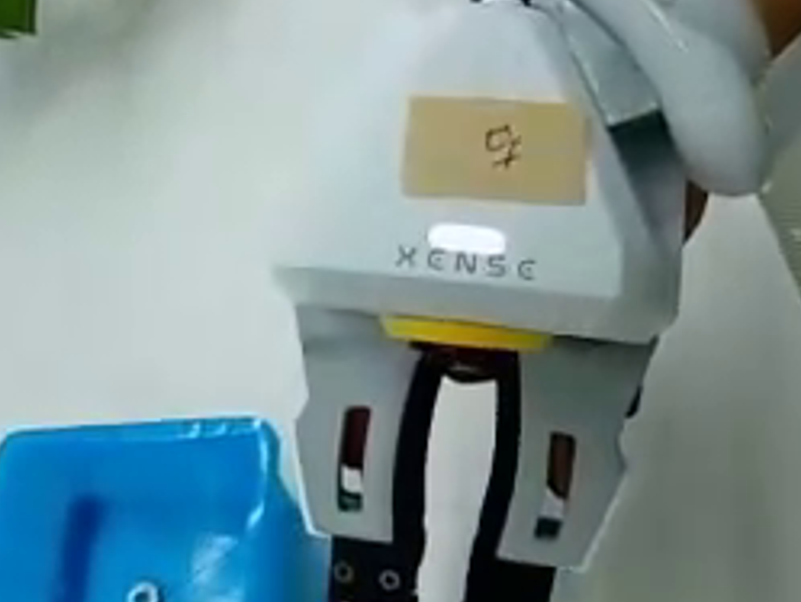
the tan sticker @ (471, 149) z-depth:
9.1 centimetres.
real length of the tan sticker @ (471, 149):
2.5 centimetres.
